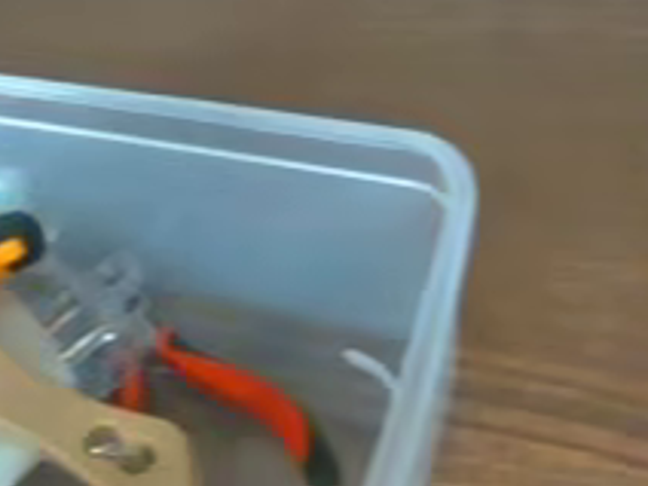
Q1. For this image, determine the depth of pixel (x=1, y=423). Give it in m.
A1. 0.273

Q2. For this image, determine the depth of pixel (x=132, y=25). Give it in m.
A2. 0.463

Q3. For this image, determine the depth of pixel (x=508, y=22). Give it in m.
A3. 0.419

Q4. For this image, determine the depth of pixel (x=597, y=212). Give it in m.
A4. 0.359

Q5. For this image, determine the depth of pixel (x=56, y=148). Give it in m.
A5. 0.315

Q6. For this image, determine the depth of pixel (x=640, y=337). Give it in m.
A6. 0.330

